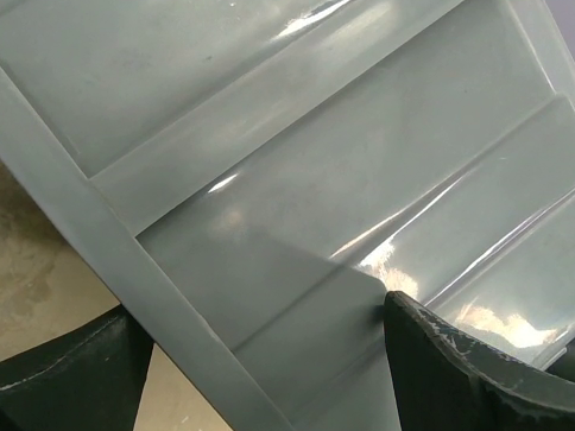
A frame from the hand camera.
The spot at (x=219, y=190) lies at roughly 126 mm from the camera.
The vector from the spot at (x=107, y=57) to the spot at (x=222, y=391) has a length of 92 mm.
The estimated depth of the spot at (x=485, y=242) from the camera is 153 mm.
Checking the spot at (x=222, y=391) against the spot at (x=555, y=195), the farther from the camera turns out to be the spot at (x=555, y=195).
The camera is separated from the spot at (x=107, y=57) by 115 mm.
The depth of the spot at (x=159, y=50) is 118 mm.
